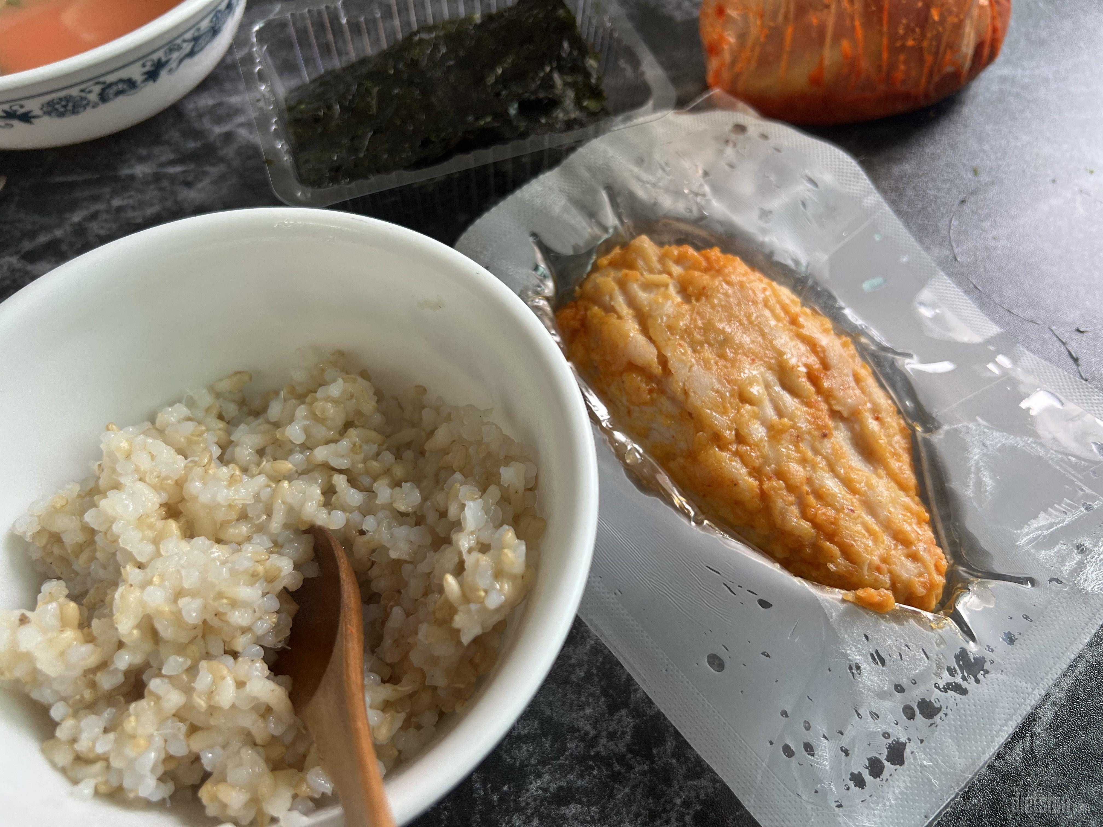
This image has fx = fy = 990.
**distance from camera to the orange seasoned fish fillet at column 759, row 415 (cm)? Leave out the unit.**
24.5

